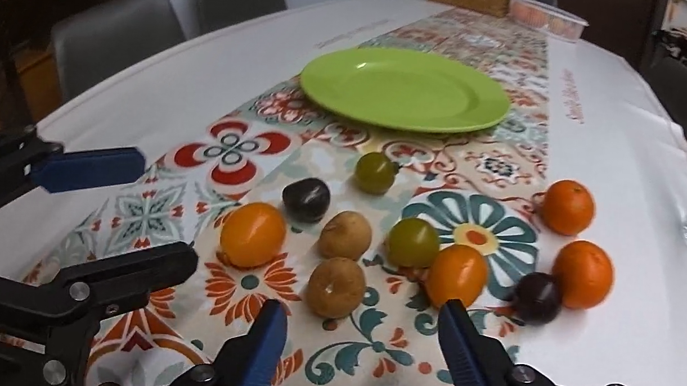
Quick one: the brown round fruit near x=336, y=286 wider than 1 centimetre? yes
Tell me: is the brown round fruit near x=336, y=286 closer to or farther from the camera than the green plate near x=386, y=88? closer
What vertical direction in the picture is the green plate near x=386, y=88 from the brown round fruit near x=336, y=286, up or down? up
